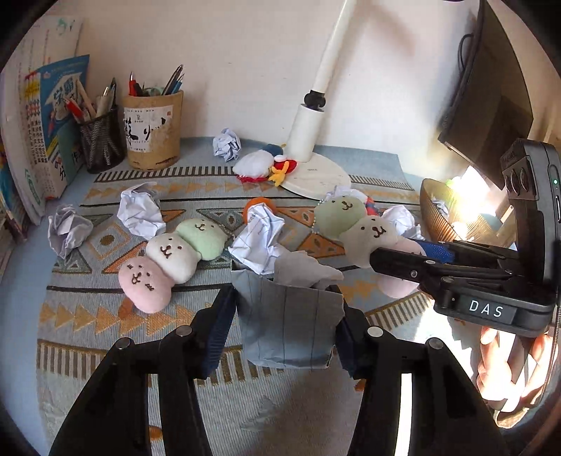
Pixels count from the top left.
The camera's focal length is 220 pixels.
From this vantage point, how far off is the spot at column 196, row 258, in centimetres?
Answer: 18.3
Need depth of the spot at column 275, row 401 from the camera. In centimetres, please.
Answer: 12.8
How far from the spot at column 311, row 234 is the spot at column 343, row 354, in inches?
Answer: 7.8
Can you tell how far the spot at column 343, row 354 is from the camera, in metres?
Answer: 0.077
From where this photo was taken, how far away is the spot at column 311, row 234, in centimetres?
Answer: 26.9
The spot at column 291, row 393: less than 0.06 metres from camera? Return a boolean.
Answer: False
